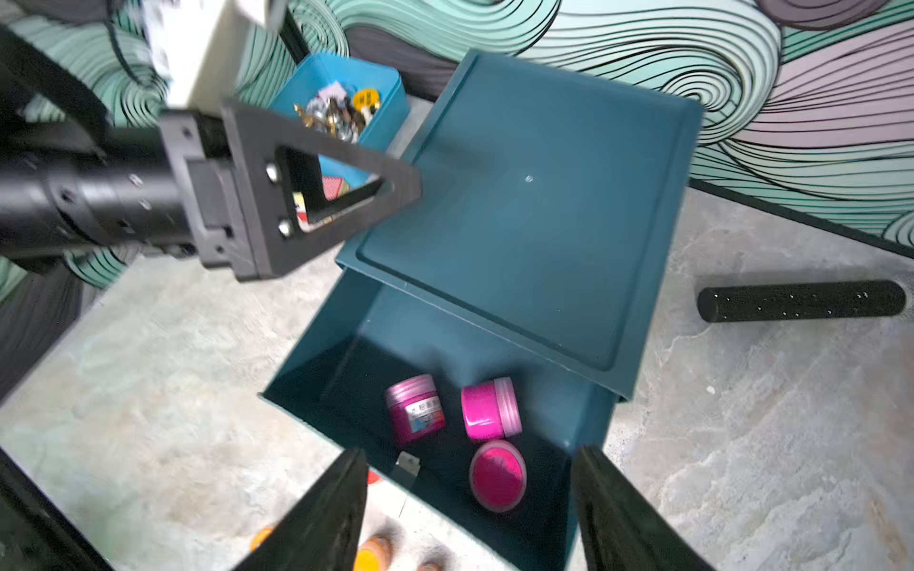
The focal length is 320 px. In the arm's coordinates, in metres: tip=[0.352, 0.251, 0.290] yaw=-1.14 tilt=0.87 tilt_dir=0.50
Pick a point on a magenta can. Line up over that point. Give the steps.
Magenta can: at (487, 401)
Where the gripper would land: (479, 447)
Error right in the image ≈ 0.005 m
Error up in the image ≈ 0.025 m
Image right, in the arm's axes = (cos(yaw), sin(yaw)) = (cos(-1.14), sin(-1.14)) = (0.418, -0.909)
Image up, in the arm's axes = (-sin(yaw), cos(yaw)) = (0.909, 0.418)
Move = error right · image right + error up · image up = 0.005 · (0.418, -0.909) + 0.025 · (0.909, 0.418) = (0.025, 0.006) m
Goal = tip + move = (0.352, 0.251) + (0.025, 0.006) = (0.377, 0.257) m
Distance to move = √(0.025² + 0.006²) = 0.026 m
Lined up to begin with (within 0.02 m)? 0.026 ≥ 0.02, so no
